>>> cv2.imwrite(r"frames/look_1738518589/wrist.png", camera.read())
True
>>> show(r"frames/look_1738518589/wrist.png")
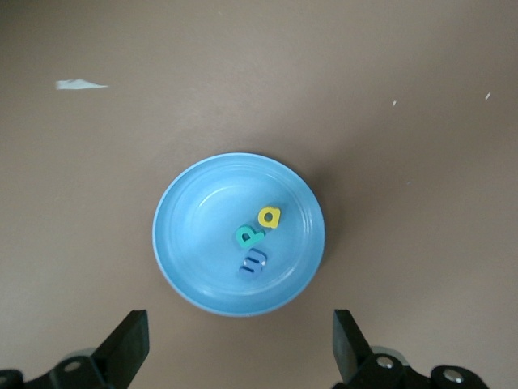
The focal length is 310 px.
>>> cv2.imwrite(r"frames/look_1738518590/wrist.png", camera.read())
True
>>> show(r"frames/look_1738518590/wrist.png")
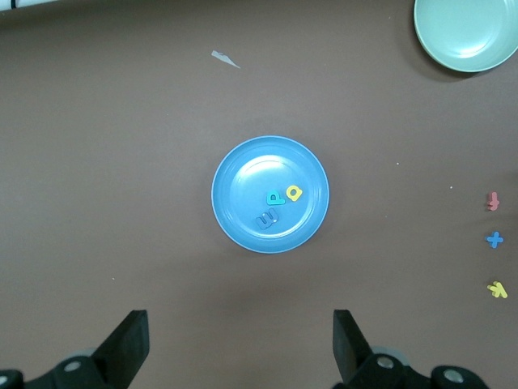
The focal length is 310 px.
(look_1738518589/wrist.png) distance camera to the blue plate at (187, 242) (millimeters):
376
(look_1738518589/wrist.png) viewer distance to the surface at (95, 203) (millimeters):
374
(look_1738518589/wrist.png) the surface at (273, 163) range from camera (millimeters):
341
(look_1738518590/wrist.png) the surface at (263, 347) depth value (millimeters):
563
